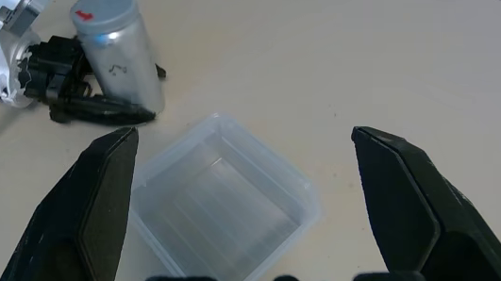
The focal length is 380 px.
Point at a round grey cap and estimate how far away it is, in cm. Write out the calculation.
Location: (103, 12)
Opposite edges: (72, 19), (136, 3)
Size in the image = √((136 − 72)² + (19 − 3)²) = 66 px
Actual size ≈ 5.0 cm
Depth = focal length × actual size ÷ size in the image = 380 × 5.0 ÷ 66 = 28.8 cm
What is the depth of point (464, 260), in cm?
7.5
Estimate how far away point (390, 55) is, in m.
0.40
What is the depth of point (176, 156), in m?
0.30
